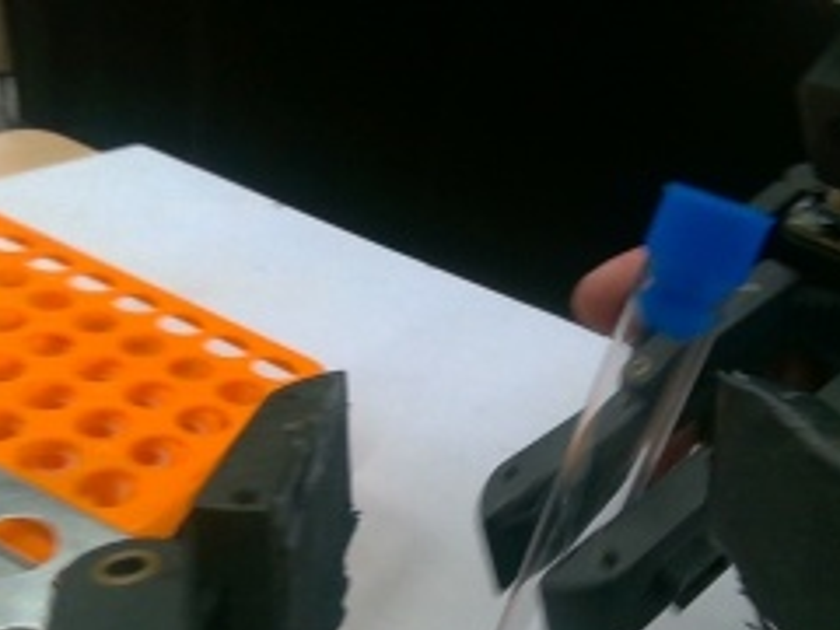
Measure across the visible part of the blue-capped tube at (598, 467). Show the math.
Physical size ~ 1.5 cm
Edge pixels: (563, 452), (643, 487)
Apparent size = sqrt((643 - 563)**2 + (487 - 452)**2) = 87 px
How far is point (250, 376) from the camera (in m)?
0.289
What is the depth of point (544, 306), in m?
1.144
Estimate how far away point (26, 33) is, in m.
1.224
